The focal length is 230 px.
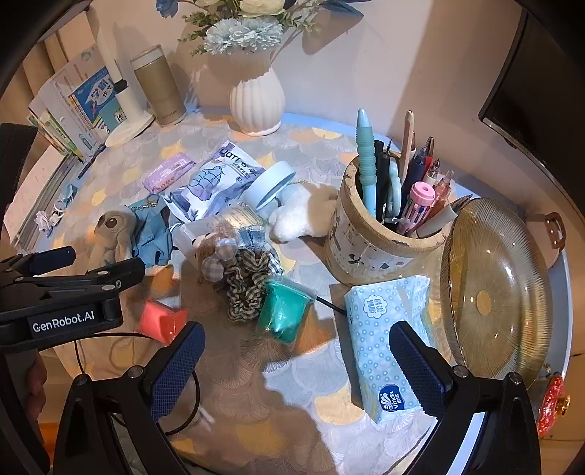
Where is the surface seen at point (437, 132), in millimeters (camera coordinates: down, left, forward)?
(-221, -250, 293)

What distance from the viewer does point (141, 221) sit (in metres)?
0.263

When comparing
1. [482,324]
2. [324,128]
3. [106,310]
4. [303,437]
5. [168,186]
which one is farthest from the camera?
[324,128]

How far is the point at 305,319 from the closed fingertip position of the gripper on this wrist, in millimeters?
104

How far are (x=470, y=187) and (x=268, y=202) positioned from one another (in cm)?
36.9

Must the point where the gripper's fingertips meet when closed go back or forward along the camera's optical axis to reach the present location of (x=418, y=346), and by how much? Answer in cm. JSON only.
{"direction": "back", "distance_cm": 4.9}

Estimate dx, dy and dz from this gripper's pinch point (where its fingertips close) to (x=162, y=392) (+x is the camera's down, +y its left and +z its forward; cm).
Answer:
(1.3, 5.0, -6.8)

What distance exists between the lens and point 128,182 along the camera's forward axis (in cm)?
30.7

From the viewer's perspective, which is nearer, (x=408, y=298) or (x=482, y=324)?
(x=408, y=298)

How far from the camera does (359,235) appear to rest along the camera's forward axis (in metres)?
0.155

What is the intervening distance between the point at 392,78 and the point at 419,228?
27.6 cm

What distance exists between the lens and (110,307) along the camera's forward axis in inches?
3.31

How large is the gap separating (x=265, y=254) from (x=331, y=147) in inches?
8.75

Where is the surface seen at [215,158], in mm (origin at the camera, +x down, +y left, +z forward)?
(-136, 108, 271)

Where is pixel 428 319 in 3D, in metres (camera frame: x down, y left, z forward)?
(0.068, -0.149, 0.215)

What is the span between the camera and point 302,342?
0.722 feet

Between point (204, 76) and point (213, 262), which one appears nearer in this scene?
point (213, 262)

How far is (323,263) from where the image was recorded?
25.2 centimetres

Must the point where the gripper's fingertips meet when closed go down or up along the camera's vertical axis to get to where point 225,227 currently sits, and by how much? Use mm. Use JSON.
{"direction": "up", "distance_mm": 65}

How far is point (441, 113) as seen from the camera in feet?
0.837

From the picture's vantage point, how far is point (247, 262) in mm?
208

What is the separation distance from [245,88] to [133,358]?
0.395m

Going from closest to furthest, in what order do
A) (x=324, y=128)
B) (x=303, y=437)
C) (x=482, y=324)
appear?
1. (x=303, y=437)
2. (x=482, y=324)
3. (x=324, y=128)

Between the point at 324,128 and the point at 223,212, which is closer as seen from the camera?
the point at 223,212

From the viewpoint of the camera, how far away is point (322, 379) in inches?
8.09

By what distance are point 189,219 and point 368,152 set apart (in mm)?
212

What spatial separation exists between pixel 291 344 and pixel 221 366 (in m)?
0.080
